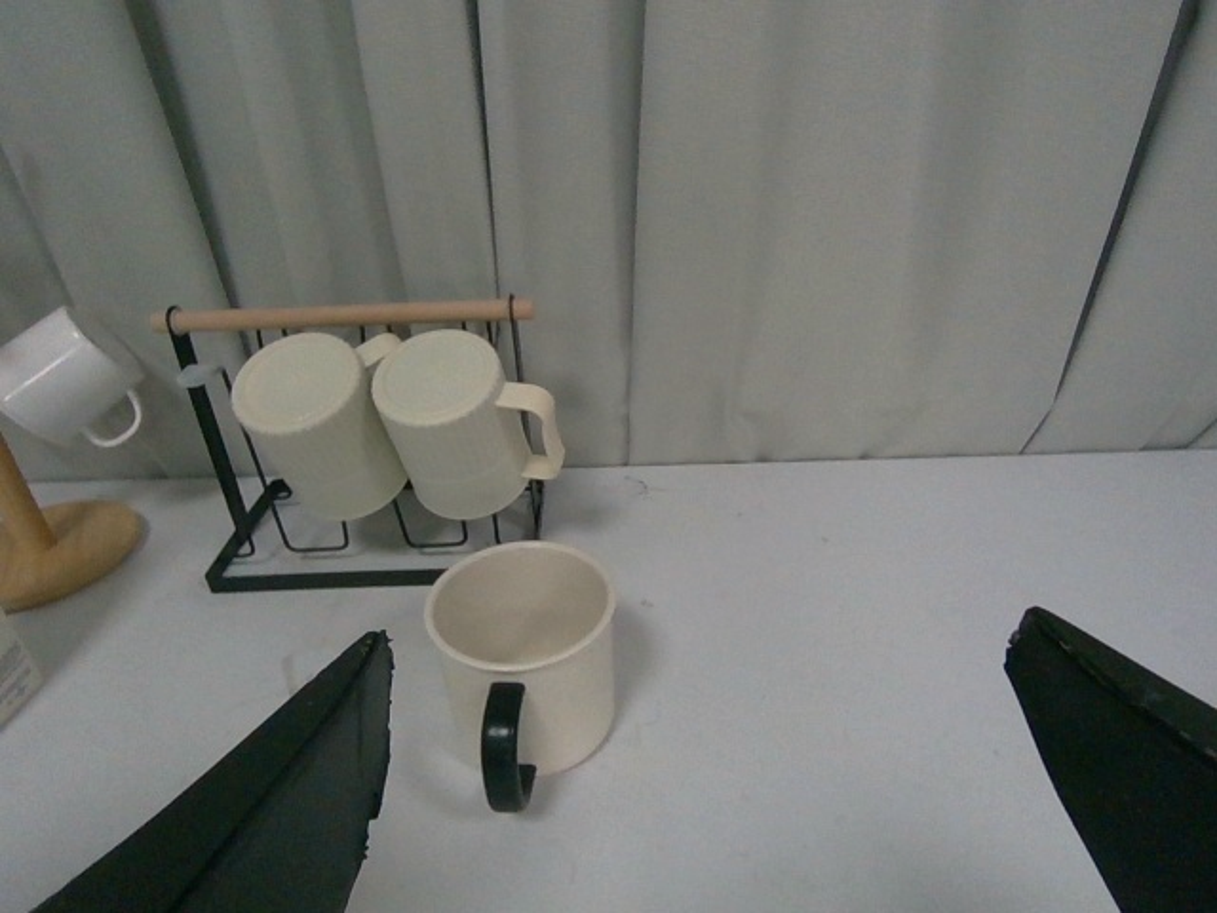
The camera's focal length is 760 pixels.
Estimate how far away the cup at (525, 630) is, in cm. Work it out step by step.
Physical span ≈ 11.9 cm
Endpoints: (503, 546), (561, 768)
Span in the image = sqrt((561 - 503)^2 + (768 - 546)^2) = 229 px
Distance from the camera = focal length * physical span / span in the image = 760 * 11.9 / 229 = 39.5 cm
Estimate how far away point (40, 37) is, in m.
0.442
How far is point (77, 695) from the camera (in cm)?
44.5
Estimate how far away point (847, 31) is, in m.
0.453
